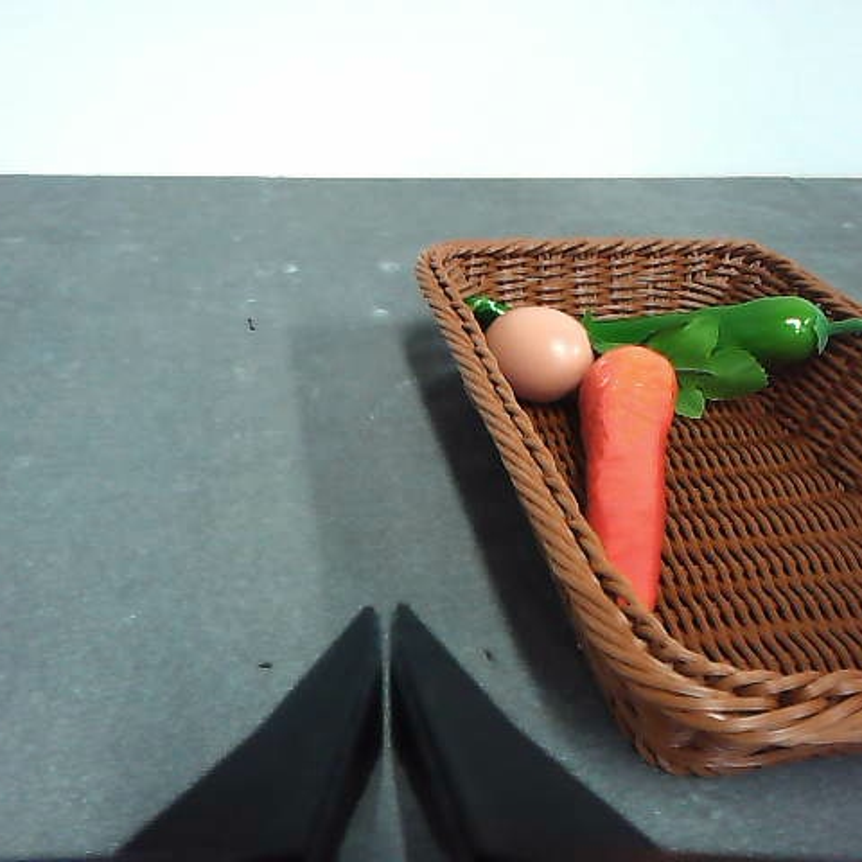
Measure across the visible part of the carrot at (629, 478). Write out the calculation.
Real size ~ 3.0 cm
Edge pixels: (586, 478), (663, 478)
Size in the image = 663 - 586 = 77 px
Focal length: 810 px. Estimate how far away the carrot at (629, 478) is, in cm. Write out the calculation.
Depth = focal length * real size / size in the image = 810 * 3.0 / 77 = 31.6 cm
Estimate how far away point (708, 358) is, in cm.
36.9
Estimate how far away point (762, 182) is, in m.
0.764
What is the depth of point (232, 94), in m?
0.655
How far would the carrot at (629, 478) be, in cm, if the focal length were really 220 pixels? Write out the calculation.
Depth = focal length * real size / size in the image = 220 * 3.0 / 77 = 8.6 cm
